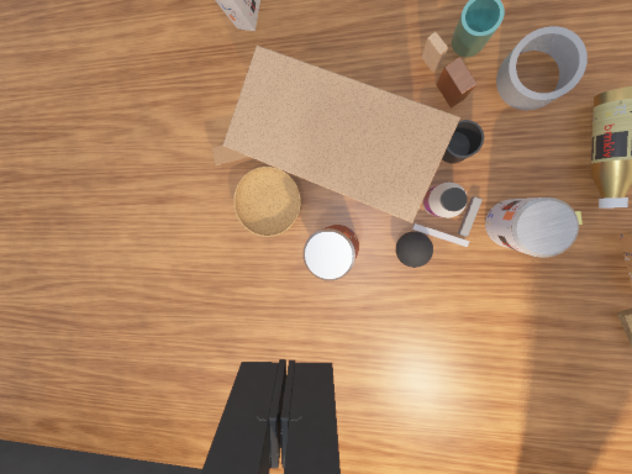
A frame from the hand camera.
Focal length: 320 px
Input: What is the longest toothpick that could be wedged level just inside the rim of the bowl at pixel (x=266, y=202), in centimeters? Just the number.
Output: 11
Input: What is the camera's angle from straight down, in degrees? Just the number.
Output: 12
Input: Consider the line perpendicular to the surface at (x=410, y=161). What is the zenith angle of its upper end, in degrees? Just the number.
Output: 0
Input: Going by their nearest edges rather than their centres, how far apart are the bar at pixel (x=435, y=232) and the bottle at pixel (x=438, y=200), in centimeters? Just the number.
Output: 2
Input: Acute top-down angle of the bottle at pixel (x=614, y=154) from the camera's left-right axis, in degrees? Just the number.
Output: 88
